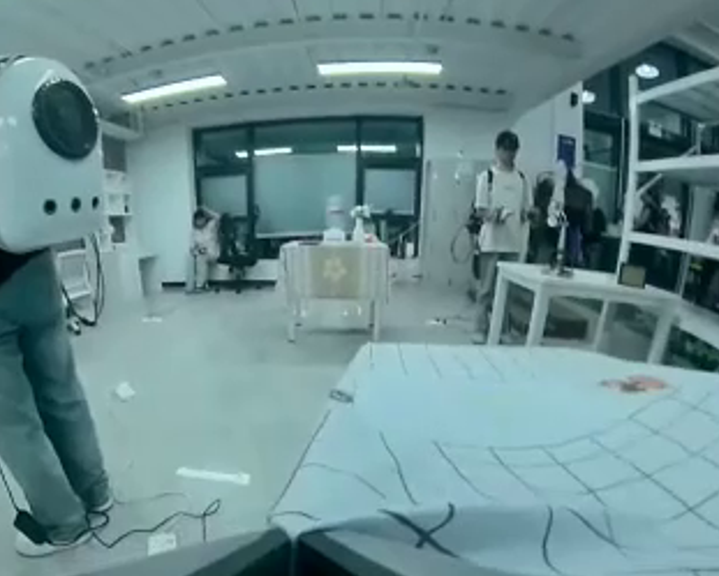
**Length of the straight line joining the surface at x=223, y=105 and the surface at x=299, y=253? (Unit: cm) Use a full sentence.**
The direct distance between the surface at x=223, y=105 and the surface at x=299, y=253 works out to 346.4 centimetres.

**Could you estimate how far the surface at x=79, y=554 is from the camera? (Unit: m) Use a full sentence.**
The camera sees the surface at x=79, y=554 at a depth of 0.674 metres.

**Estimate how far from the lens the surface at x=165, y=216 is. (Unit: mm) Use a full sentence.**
The distance between the lens and the surface at x=165, y=216 is 4799 millimetres.

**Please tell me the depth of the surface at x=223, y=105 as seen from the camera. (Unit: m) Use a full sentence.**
The camera is separated from the surface at x=223, y=105 by 4.603 metres.

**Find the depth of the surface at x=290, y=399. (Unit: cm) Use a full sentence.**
The camera is separated from the surface at x=290, y=399 by 183.1 centimetres.

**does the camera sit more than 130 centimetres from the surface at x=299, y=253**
Yes.

